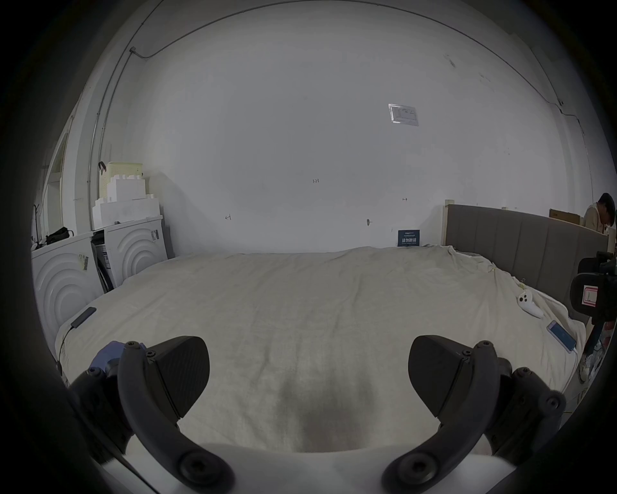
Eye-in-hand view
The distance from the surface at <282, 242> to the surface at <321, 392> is one hundred five centimetres.
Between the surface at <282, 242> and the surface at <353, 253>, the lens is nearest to the surface at <353, 253>.
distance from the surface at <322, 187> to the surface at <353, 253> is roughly forty-seven centimetres
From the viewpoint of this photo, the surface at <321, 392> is twenty-six centimetres away.
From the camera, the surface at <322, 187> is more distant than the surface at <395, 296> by sixty centimetres.
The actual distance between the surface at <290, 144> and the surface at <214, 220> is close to seventy-eight centimetres.
